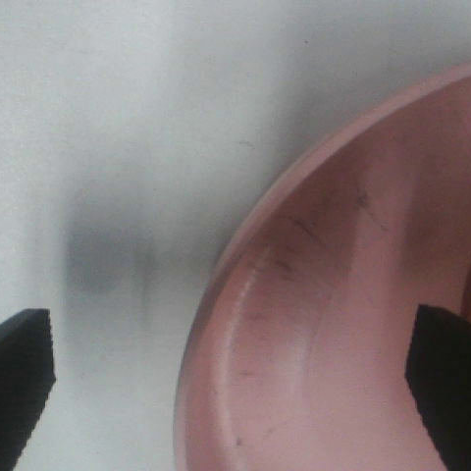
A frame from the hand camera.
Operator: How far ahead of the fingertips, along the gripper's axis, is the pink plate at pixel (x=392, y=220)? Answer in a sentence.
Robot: The fingertips would draw even with the pink plate at pixel (x=392, y=220) after a forward move of 1.6 in.
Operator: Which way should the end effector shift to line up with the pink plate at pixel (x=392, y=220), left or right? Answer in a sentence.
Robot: Relative to my fingers, the pink plate at pixel (x=392, y=220) is on my right.
